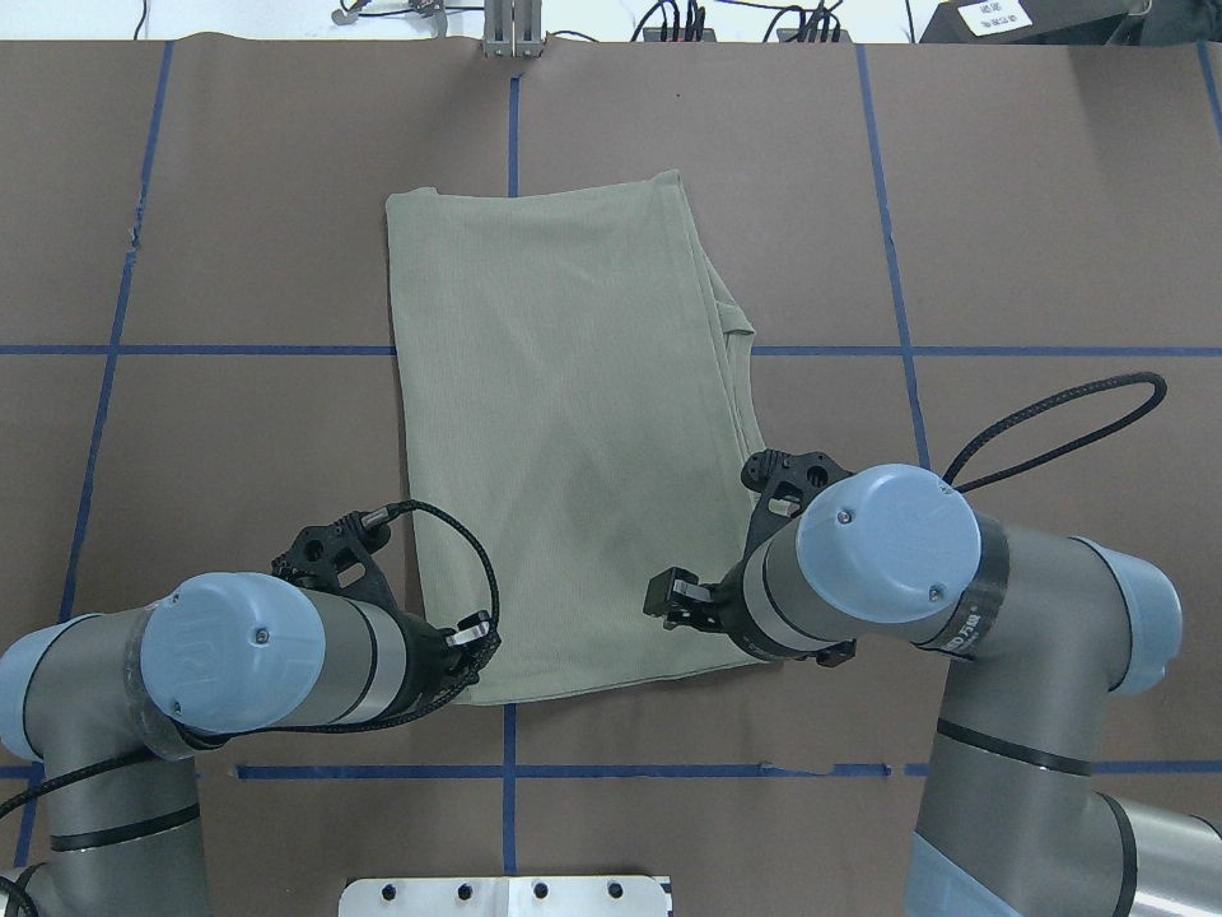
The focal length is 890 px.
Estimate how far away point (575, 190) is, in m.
0.964
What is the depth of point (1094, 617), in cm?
44.5
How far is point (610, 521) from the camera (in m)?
0.827
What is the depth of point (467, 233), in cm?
92.8
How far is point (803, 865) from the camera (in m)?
0.734
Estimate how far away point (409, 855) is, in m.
0.733
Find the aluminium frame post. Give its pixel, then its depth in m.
(512, 28), 0.991 m
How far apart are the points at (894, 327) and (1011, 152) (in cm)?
27.5
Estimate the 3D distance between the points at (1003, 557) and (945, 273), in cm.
57.9
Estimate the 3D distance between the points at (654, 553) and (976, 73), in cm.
69.6
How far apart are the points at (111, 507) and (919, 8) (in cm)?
117.9
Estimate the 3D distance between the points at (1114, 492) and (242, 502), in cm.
83.2
